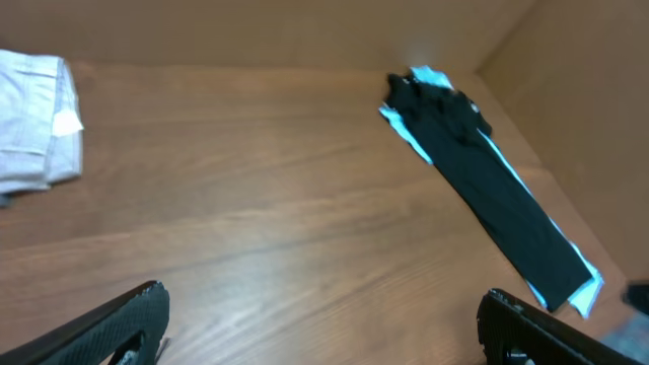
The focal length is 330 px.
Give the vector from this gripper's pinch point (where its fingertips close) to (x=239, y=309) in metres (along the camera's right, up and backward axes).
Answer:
(-0.128, -0.158, -0.402)

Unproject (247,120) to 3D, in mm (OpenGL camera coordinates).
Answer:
(-161, 132, -687)

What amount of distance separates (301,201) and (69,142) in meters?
0.393

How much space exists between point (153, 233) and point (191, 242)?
0.058 meters

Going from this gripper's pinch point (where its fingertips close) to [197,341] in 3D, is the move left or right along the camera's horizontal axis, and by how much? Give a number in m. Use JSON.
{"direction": "left", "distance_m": 0.178}

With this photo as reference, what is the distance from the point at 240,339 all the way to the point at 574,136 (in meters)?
0.975

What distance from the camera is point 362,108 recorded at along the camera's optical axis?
0.828 metres

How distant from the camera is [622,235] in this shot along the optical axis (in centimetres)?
83.9

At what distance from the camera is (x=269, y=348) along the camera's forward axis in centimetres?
48.3

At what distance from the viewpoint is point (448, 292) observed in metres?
0.635

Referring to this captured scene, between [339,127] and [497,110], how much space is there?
1.972 ft

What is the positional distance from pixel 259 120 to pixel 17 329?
491mm

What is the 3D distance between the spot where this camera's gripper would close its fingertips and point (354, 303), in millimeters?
499

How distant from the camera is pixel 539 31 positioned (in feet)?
3.031

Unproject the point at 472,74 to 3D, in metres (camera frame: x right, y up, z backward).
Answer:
(0.499, 0.371, -1.113)

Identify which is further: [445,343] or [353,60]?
[353,60]

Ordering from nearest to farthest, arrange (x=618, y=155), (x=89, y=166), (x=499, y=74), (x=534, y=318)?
(x=534, y=318) → (x=89, y=166) → (x=618, y=155) → (x=499, y=74)

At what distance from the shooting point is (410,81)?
85.3 centimetres

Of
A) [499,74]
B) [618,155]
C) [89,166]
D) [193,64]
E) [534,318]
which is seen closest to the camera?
[534,318]

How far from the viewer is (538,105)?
0.963 m

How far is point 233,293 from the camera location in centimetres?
50.6

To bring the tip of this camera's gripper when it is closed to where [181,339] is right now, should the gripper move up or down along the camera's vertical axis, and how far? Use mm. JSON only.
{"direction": "down", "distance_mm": 182}

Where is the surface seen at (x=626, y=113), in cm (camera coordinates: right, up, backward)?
(72.9, 17.1, -78.9)

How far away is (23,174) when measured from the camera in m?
0.454

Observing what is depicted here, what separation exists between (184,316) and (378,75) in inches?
29.83

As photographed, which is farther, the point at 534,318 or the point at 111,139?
the point at 111,139

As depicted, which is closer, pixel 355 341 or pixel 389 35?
pixel 355 341
